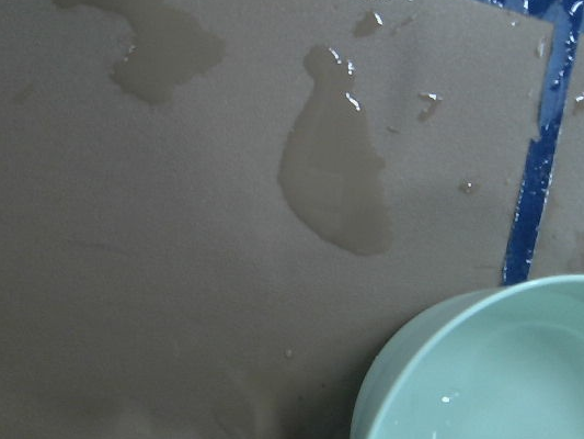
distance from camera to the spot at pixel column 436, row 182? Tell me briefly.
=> The depth is 6.7 in.
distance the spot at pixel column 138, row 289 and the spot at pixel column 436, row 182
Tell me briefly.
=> ~4.0 in
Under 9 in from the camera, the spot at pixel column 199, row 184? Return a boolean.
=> True
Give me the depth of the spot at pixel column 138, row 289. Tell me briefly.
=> 6.2 in, roughly.
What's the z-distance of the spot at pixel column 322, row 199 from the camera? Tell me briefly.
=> The spot at pixel column 322, row 199 sits about 6.5 in away.
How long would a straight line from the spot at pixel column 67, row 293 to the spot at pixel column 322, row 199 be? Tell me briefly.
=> About 3.3 in, straight-line.
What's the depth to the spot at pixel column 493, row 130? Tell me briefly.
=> Its depth is about 6.8 in.
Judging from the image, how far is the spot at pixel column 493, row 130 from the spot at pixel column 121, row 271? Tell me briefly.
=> My estimate is 5.1 in.
